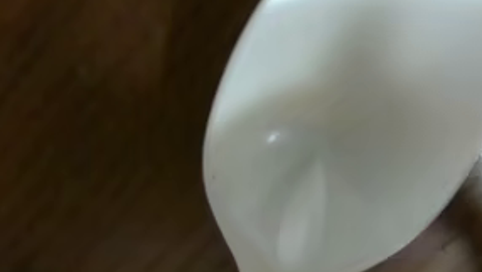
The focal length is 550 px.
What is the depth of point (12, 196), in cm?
8.8
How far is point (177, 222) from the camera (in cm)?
9.1
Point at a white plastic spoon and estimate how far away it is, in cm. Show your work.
Pixel: (356, 103)
Opposite edges: (220, 82), (437, 212)
Apparent span = sqrt((437 - 220)**2 + (212 - 82)**2) = 253 px
Actual span ~ 3.9 cm
Distance from the camera = focal length * actual span / apparent span = 550 * 3.9 / 253 = 8.5 cm
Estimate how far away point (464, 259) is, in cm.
9.7
